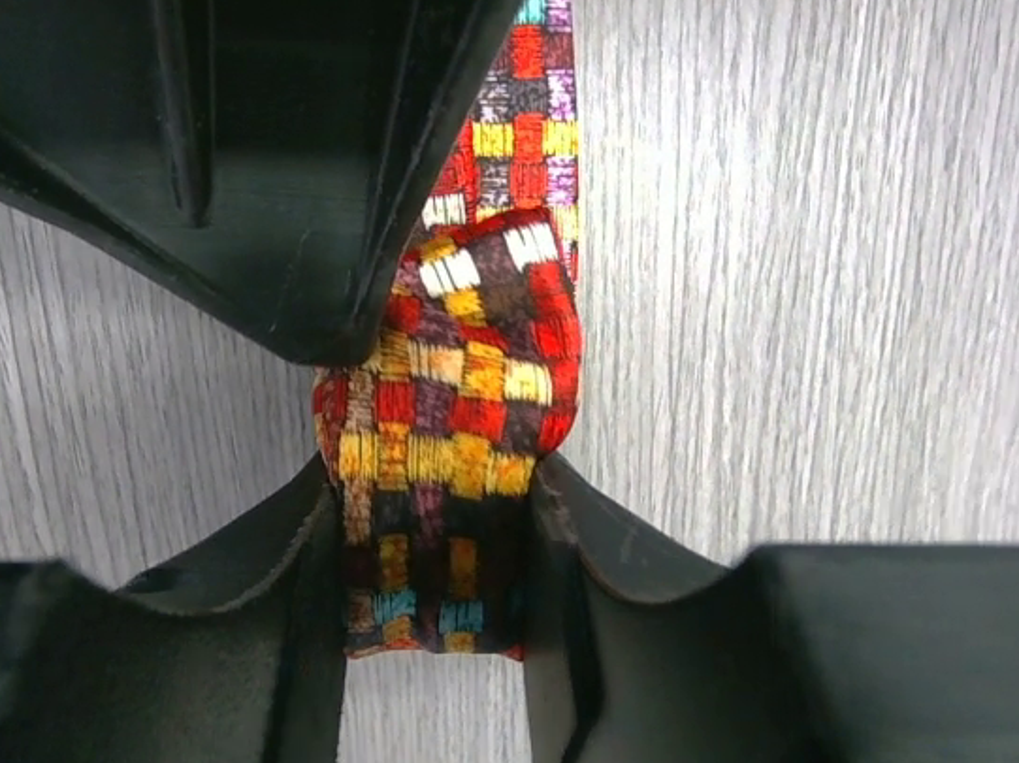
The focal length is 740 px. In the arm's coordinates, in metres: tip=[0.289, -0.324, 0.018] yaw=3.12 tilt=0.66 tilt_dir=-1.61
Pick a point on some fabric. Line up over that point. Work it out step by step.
Fabric: at (434, 430)
Going straight down, the gripper lands at: (442, 439)
Gap right in the image ≈ -0.001 m
Gap up in the image ≈ 0.015 m
Image right, in the arm's axes = (cos(yaw), sin(yaw)) = (cos(3.12), sin(3.12)) = (-1.000, 0.022)
Image up, in the arm's axes = (-sin(yaw), cos(yaw)) = (-0.022, -1.000)
Move = gap right * image right + gap up * image up = -0.001 * (-1.000, 0.022) + 0.015 * (-0.022, -1.000) = (0.001, -0.015) m
Goal = tip + move = (0.289, -0.324) + (0.001, -0.015) = (0.290, -0.339) m
Distance to move = sqrt(0.001^2 + (-0.015)^2) = 0.015 m
Lined up to begin with (within 0.02 m)? 0.015 < 0.02, so yes
